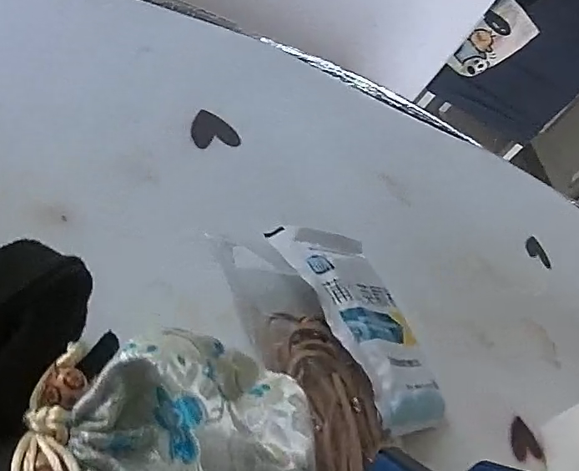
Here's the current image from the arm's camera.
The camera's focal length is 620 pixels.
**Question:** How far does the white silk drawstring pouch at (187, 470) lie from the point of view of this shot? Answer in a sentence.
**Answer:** The distance between the lens and the white silk drawstring pouch at (187, 470) is 5.5 inches.

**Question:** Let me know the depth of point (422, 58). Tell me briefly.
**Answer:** Looking through the camera, point (422, 58) is about 52.2 inches away.

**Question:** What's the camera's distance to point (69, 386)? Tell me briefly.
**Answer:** The scene depth at point (69, 386) is 5.8 inches.

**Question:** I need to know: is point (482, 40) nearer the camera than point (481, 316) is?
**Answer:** no

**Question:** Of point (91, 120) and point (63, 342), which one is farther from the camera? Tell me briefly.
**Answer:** For point (63, 342) versus point (91, 120), the deeper object is point (91, 120).

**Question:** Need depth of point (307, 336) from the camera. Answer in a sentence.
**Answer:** From where the picture was taken, point (307, 336) is about 9.1 inches away.

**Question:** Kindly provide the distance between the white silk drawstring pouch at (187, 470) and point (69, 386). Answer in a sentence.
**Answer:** As the crow flies, the white silk drawstring pouch at (187, 470) to point (69, 386) is 1.5 inches.

